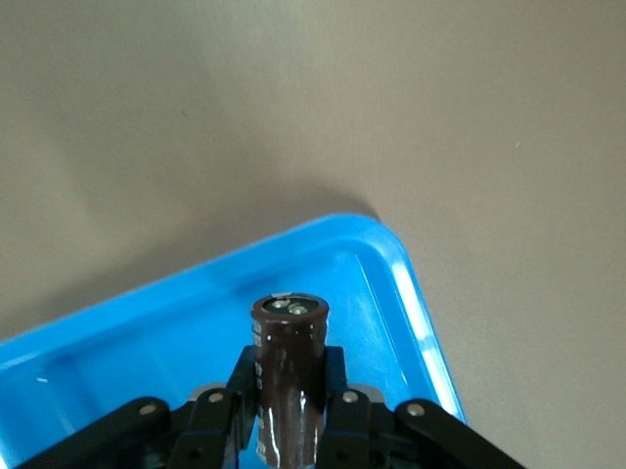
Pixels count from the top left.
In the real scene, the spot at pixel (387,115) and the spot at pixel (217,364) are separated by 183 mm, point to point.
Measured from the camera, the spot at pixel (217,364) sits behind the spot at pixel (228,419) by 133 mm.
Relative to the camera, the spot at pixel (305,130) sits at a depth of 217 mm.
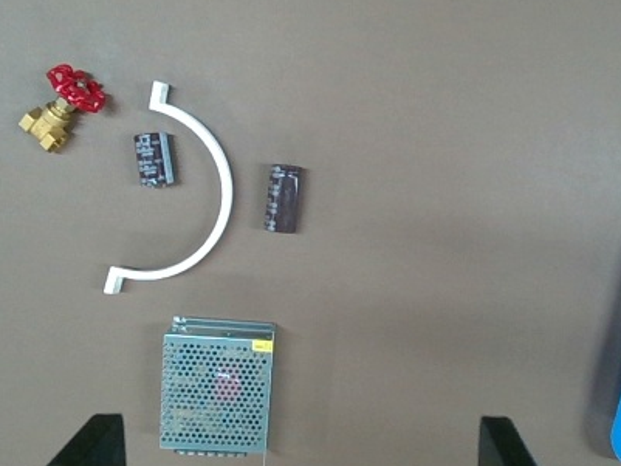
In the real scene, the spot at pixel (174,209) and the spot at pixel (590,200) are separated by 403 mm, point to point.
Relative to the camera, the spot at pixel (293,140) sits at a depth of 564 mm.
